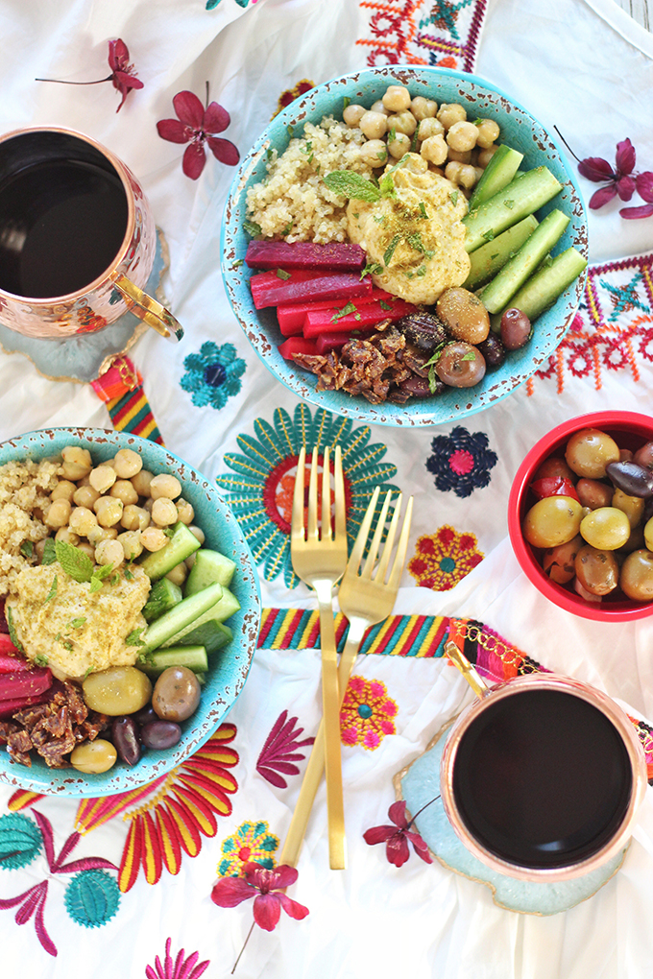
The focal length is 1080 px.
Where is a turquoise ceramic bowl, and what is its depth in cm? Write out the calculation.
Position in the image: (512, 136)
Endpoints: (365, 421), (442, 68)
Size in the image = √((442 − 365)² + (421 − 68)²) = 361 px
True size ≈ 16.7 cm
Distance = focal length × true size / size in the image = 1080 × 16.7 / 361 = 50.0 cm
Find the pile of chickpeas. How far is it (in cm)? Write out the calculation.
Position in the image: (115, 508)
Endpoints: (51, 492), (202, 532)
Size in the image = √((202 − 51)² + (532 − 492)²) = 156 px
True size ≈ 7.1 cm
Distance = focal length × true size / size in the image = 1080 × 7.1 / 156 = 49.2 cm
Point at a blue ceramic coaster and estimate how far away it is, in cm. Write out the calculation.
Position in the image: (471, 867)
Endpoints: (398, 780), (571, 906)
Size in the image = √((571 − 398)² + (906 − 780)²) = 214 px
True size ≈ 10.3 cm
Distance = focal length × true size / size in the image = 1080 × 10.3 / 214 = 52.0 cm
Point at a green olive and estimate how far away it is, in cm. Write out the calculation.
Position in the image: (117, 690)
Endpoints: (84, 693), (151, 687)
Size in the image = √((151 − 84)² + (693 − 687)²) = 67 px
True size ≈ 3.0 cm
Distance = focal length × true size / size in the image = 1080 × 3.0 / 67 = 48.4 cm
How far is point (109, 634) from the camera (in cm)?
47.2
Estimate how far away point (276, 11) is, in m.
0.519
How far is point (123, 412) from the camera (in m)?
0.546
